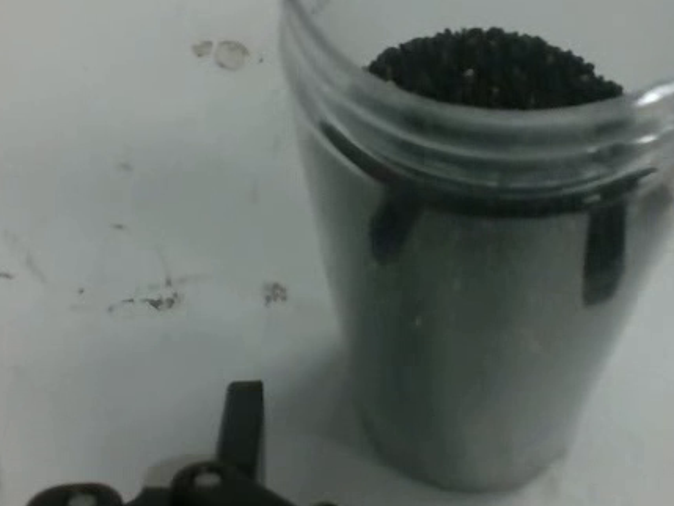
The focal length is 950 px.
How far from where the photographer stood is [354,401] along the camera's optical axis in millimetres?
273

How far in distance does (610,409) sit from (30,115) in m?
0.214

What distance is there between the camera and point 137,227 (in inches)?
12.12

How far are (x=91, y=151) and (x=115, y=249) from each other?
4.0cm

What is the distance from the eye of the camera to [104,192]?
0.315 metres

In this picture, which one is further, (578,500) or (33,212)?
(33,212)

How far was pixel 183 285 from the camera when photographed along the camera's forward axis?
0.297m

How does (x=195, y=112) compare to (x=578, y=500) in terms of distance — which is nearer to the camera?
(x=578, y=500)

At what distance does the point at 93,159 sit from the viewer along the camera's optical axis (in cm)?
32.1

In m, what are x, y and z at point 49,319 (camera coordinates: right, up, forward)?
(-0.090, -0.021, 0.296)

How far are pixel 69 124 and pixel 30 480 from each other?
12.3 cm

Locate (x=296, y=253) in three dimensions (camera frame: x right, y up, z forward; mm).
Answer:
(-13, 0, 299)

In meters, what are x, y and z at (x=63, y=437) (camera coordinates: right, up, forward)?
(-0.080, -0.054, 0.278)

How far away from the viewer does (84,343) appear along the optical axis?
11.46 inches

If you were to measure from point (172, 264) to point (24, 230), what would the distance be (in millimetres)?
52

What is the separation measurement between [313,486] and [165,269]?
84mm

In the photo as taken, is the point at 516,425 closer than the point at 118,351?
Yes

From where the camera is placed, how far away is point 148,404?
0.281m

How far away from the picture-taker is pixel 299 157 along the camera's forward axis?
313 millimetres

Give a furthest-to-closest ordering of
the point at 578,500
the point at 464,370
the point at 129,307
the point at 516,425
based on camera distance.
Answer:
the point at 129,307, the point at 578,500, the point at 516,425, the point at 464,370

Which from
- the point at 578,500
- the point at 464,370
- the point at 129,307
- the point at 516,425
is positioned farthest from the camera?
the point at 129,307

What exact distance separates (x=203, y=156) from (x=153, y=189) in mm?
20

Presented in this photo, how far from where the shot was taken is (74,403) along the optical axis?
0.283m
